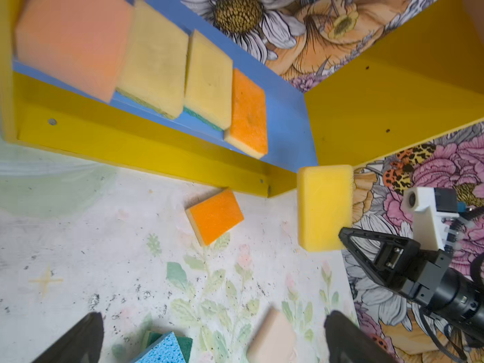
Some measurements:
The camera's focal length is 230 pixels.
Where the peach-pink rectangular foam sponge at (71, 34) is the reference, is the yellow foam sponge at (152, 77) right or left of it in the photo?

right

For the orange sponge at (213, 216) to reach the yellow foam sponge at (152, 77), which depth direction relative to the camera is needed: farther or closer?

closer

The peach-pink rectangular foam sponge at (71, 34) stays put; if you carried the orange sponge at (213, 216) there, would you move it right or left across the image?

left

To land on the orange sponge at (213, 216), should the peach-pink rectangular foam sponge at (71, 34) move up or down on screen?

down

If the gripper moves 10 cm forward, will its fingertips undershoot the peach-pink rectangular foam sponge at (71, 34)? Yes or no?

yes

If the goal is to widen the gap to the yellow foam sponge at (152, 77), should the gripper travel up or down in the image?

down

